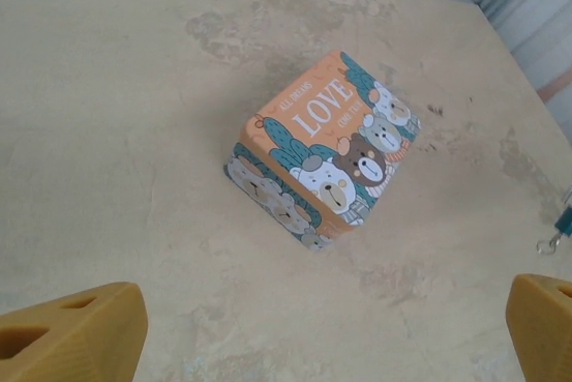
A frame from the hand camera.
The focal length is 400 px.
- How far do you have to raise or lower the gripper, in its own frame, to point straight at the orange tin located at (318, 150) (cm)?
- 9 cm down
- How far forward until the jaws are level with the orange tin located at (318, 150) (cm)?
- 25 cm
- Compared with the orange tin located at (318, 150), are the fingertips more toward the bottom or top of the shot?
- bottom
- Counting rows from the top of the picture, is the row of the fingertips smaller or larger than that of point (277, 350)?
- smaller
